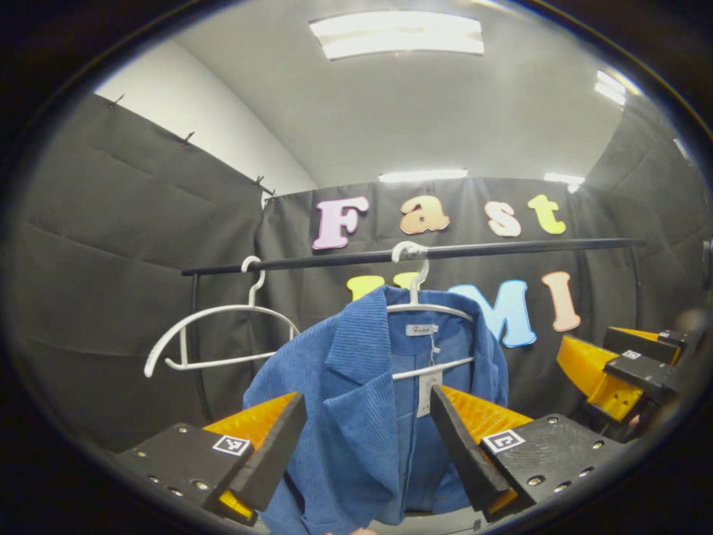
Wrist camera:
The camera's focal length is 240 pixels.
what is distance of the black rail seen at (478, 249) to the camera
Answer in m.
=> Depth: 0.296 metres.
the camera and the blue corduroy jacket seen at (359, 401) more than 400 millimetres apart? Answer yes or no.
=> No
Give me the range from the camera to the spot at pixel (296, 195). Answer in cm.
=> Around 131.9 centimetres.
